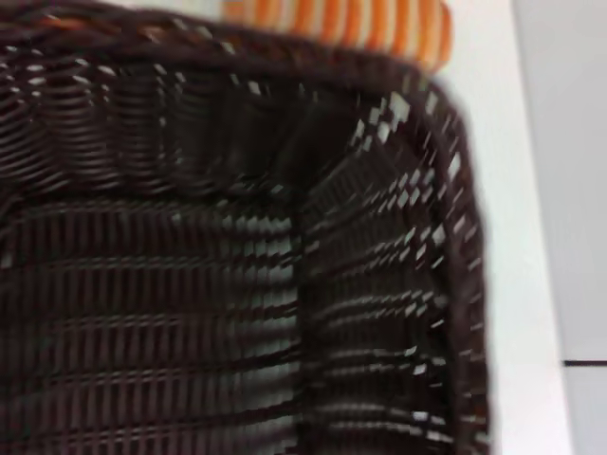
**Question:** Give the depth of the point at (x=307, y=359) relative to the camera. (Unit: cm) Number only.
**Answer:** 31.5

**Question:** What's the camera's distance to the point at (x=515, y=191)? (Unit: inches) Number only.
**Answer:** 16.3

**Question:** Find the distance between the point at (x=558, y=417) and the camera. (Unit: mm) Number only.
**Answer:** 398

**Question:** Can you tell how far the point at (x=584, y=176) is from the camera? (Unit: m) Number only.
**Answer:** 0.388

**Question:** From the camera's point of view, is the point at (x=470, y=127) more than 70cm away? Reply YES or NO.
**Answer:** NO

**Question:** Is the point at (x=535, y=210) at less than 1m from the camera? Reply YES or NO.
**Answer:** YES

